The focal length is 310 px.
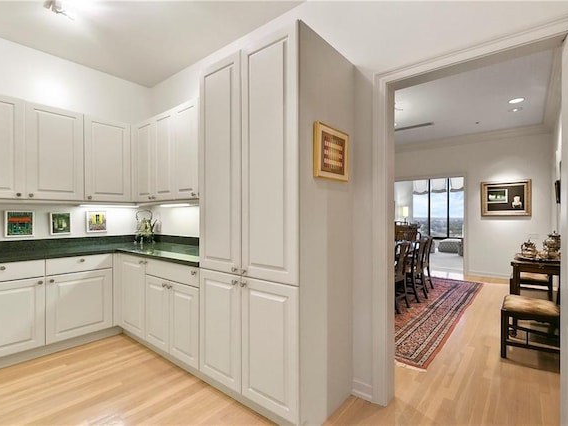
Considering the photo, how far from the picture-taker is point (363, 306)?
210 centimetres

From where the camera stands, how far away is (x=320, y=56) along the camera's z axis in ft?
6.08

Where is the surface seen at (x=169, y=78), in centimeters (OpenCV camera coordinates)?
(-138, -163, 377)

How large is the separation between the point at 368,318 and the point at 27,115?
3397 millimetres

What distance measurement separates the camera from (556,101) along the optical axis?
403 cm

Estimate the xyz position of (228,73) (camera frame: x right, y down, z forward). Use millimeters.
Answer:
(-371, -936, 2080)

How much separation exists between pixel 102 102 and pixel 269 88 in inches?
109

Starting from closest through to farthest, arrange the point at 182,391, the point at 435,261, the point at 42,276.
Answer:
the point at 182,391
the point at 42,276
the point at 435,261

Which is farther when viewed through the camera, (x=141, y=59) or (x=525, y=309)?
(x=141, y=59)

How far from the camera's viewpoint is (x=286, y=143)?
175cm

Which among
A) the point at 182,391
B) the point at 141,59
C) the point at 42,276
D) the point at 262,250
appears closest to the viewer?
the point at 262,250

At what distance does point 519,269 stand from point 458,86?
7.47ft

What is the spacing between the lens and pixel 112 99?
3.72 metres

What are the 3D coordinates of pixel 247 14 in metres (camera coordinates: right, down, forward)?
(-0.30, -1.66, 2.59)

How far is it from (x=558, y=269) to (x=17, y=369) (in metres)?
4.95

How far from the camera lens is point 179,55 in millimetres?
3247

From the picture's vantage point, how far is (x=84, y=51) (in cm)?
316

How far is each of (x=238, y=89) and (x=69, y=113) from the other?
2140mm

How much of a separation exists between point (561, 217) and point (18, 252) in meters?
4.20

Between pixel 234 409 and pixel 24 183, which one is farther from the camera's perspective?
pixel 24 183

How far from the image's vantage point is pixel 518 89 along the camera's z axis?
386cm

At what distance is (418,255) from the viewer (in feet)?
14.3
